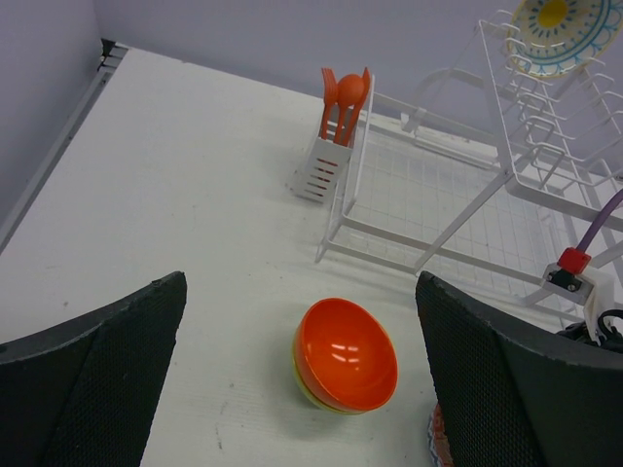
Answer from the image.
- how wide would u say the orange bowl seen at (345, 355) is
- around 4.3 inches
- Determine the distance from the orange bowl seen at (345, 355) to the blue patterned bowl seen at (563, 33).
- around 18.8 inches
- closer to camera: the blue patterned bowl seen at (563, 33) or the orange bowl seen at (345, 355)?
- the orange bowl
